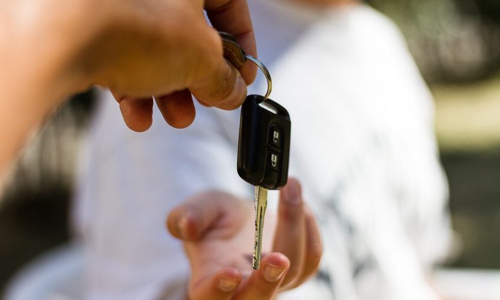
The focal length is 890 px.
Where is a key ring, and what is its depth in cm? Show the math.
Pixel: (264, 71)
Edge pixels: (250, 55), (270, 94)
Apparent size = √((270 - 250)² + (94 - 55)²) = 44 px
Actual size ≈ 2.4 cm
Distance from the camera = focal length · actual size / apparent size = 890 · 2.4 / 44 = 48.5 cm
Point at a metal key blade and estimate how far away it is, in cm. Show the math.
Pixel: (259, 223)
Edge pixels: (255, 269), (261, 187)
Apparent size = √((261 - 255)² + (269 - 187)²) = 82 px
Actual size ≈ 4.9 cm
Distance from the camera = focal length · actual size / apparent size = 890 · 4.9 / 82 = 53.2 cm
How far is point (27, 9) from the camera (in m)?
0.366
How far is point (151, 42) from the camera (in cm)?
39.7
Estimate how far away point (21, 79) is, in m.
0.366
